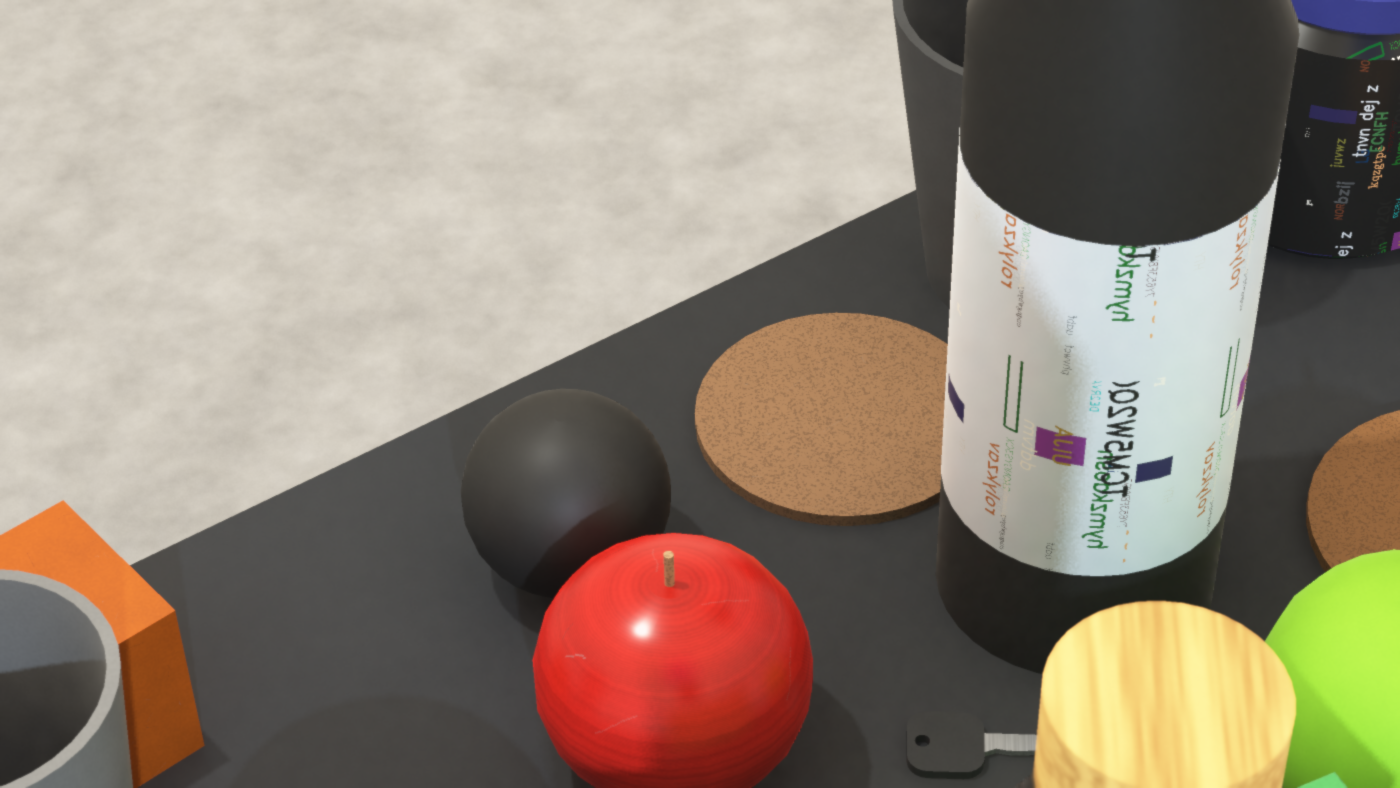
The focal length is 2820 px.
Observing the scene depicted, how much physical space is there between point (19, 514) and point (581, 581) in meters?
1.409

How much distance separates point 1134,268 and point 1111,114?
44 mm

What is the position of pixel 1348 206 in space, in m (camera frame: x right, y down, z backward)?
(0.195, -0.056, -0.847)

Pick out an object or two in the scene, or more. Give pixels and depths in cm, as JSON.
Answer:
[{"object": "coaster", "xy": [828, 418], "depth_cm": 81.6}]

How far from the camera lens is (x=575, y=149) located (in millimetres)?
2324

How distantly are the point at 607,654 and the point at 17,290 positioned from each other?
63.75 inches

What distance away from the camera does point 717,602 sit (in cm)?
68.4

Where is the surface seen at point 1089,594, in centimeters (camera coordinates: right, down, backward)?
(10.0, 5.2, -72.5)

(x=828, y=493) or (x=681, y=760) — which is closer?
(x=681, y=760)

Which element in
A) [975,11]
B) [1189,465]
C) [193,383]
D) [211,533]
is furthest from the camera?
[193,383]

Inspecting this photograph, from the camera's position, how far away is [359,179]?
7.549 ft

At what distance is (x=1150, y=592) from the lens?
72.8cm

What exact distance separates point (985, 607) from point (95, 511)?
4.534 ft

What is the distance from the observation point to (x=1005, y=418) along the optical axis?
0.695 m

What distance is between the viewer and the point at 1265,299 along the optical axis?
2.809ft

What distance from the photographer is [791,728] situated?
69.5cm

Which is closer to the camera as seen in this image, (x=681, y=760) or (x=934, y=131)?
(x=681, y=760)

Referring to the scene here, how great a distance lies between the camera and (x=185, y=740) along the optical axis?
0.730m
